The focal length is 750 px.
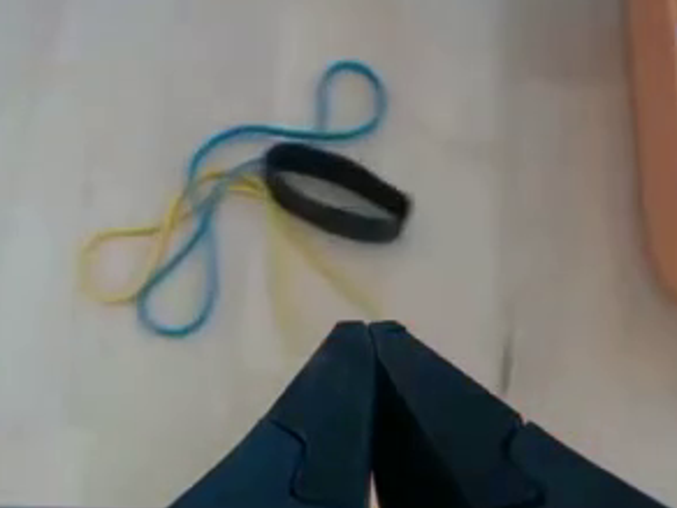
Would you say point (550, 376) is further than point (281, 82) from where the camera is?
No

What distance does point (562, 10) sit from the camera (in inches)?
13.12

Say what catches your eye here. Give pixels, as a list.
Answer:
- black band (335, 191)

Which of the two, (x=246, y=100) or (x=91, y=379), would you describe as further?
(x=246, y=100)

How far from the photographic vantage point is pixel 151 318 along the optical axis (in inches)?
10.64

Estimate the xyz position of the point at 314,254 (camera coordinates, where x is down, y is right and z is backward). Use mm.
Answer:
(0, -10, -285)

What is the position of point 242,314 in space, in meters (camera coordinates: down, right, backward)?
(0.022, -0.036, -0.275)

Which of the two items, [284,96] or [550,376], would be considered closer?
[550,376]

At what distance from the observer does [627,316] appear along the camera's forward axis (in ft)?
0.963

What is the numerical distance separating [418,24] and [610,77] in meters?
0.084

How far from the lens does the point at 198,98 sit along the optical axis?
0.982 ft

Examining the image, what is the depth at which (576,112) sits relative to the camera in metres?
0.318

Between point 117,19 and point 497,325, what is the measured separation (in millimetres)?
197

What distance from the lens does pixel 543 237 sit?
299 millimetres

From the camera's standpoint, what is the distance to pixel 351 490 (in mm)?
62

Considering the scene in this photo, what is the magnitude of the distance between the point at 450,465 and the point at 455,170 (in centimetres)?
24.4

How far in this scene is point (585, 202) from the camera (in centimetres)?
30.6

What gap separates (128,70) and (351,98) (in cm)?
9.2
